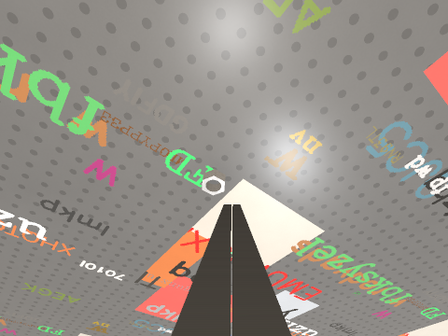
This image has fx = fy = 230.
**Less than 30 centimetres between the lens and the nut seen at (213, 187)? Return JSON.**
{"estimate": true}

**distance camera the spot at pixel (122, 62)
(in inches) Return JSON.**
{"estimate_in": 4.1}

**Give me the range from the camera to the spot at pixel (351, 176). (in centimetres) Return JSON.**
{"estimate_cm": 13.5}

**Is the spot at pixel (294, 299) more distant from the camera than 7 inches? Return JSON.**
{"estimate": true}

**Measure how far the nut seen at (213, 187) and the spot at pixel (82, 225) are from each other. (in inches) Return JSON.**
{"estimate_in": 4.0}

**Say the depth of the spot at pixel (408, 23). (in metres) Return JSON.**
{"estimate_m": 0.090}

